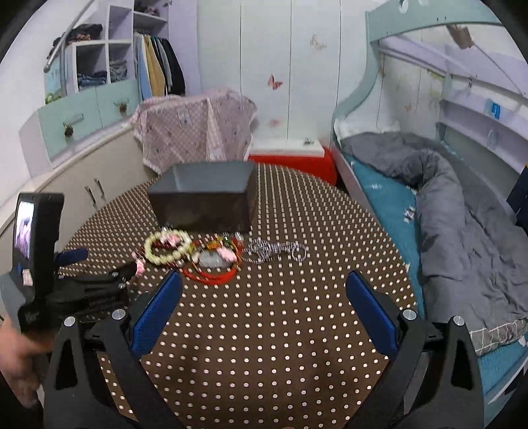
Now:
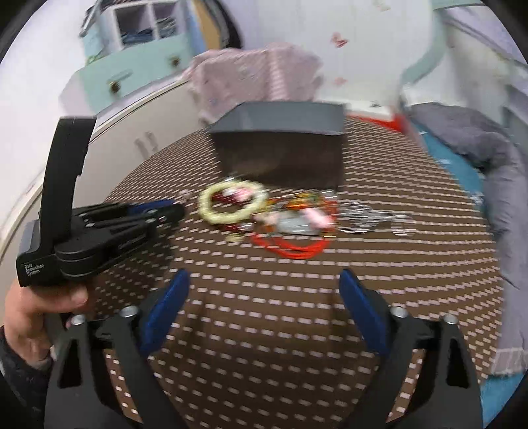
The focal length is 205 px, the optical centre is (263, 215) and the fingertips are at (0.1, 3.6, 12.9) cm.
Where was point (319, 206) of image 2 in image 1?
[229, 246]
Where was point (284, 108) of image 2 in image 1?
[207, 169]
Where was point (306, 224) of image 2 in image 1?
[220, 260]
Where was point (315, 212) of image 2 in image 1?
[226, 251]
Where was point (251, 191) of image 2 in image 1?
[181, 238]
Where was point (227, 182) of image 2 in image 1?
[163, 232]
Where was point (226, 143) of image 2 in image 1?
[162, 202]
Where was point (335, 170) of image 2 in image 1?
[244, 217]
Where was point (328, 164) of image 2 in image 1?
[238, 213]
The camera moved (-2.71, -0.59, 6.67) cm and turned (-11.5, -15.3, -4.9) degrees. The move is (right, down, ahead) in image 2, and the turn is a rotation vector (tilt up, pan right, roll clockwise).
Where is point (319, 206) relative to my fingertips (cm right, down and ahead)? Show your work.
In image 1: (229, 246)
Lens distortion: too large to triangulate
Depth by eye ≈ 19.0 cm
Right of the camera ≈ 5.4 cm
Down from the camera ≈ -0.9 cm
Offset = (right, down, depth) − fingertips = (5.4, -0.9, 19.0) − (0.1, 3.6, 12.9) = (5.3, -4.5, 6.1) cm
Between the fingers? no
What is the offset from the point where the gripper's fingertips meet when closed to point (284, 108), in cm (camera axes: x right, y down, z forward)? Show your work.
In image 1: (207, 169)
Lens distortion: too large to triangulate
Depth by eye ≈ 22.5 cm
Right of the camera ≈ 2.6 cm
Down from the camera ≈ -13.0 cm
Offset = (right, down, depth) − fingertips = (2.6, -13.0, 22.5) − (0.1, 3.6, 12.9) = (2.5, -16.6, 9.6) cm
Between the fingers? no
